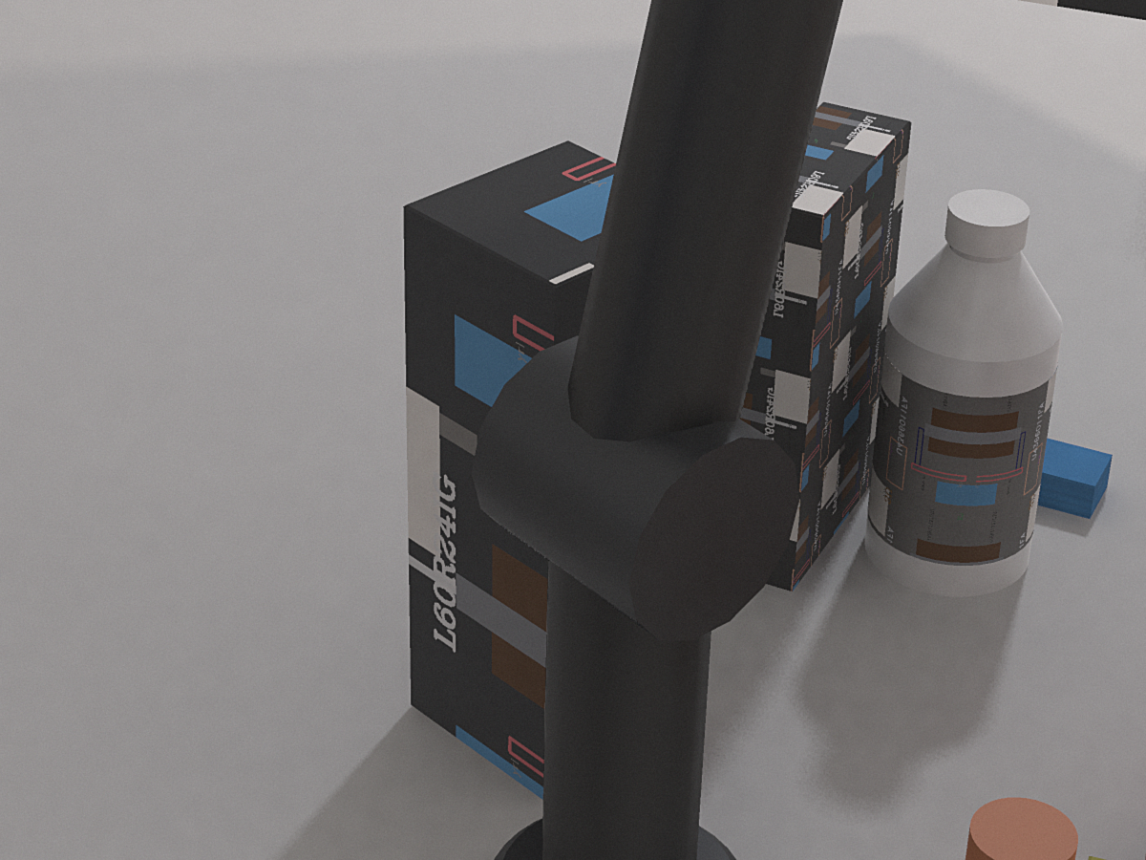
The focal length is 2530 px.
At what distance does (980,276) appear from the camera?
0.934 metres

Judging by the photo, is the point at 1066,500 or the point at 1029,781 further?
the point at 1066,500

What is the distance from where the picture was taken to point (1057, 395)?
112.1 centimetres

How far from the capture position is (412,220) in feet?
2.673

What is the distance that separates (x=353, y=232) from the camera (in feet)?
4.053

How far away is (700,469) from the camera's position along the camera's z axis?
67.8cm

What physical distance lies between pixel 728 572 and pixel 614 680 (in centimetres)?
4.9

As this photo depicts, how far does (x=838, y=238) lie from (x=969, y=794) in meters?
0.206

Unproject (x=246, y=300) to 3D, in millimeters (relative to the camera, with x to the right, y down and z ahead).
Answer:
(-152, -60, 1176)

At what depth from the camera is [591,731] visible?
2.421 feet

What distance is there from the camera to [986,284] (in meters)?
0.934

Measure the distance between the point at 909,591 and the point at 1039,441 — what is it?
79mm

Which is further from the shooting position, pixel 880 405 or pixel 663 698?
pixel 880 405

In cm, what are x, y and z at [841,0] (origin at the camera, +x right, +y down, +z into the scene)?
(7.0, -11.2, 65.7)

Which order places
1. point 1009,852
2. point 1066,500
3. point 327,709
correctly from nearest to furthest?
1. point 1009,852
2. point 327,709
3. point 1066,500

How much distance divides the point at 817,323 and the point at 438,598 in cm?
17.4

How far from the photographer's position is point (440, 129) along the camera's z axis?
133.5cm
